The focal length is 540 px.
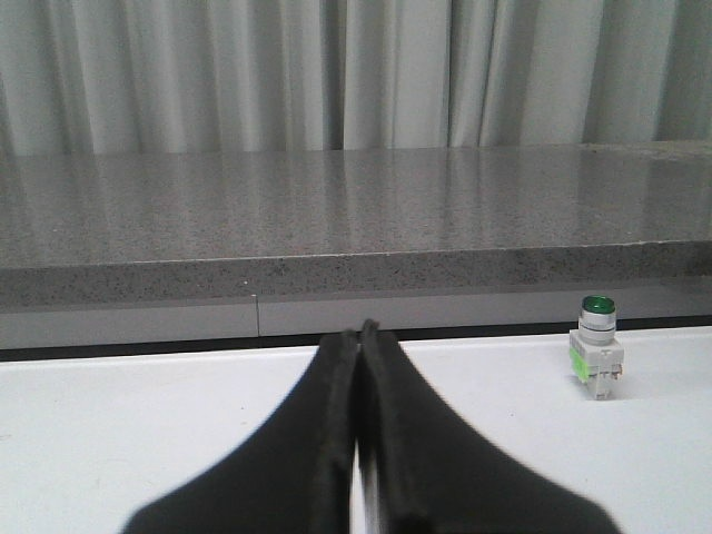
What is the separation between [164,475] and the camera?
379mm

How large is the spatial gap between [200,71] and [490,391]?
886 millimetres

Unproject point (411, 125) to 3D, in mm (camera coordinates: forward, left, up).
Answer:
(1121, -111, 240)

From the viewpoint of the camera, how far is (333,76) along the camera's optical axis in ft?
3.597

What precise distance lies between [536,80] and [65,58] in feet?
3.107

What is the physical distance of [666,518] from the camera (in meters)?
0.333

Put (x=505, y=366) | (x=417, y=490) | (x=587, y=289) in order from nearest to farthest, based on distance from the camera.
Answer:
(x=417, y=490), (x=505, y=366), (x=587, y=289)

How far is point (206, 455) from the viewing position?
39.8cm

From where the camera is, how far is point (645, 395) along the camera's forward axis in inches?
17.78

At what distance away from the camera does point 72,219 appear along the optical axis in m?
0.647

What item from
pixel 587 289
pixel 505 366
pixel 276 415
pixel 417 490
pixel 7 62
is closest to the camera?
pixel 417 490

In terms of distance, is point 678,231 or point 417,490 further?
point 678,231

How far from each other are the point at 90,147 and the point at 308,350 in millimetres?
822

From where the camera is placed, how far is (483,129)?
1.139m

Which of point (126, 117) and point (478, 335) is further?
point (126, 117)

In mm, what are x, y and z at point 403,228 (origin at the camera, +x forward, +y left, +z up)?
(589, -50, 15)

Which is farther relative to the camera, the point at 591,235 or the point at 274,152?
the point at 274,152

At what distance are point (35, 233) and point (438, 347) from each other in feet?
1.477

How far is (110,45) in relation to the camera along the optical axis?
105.1 centimetres

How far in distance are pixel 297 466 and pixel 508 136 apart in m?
1.197

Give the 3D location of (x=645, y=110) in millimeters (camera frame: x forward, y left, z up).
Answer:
(1176, -617, 281)

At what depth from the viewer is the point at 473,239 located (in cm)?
55.0

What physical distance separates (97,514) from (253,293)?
22.2 cm
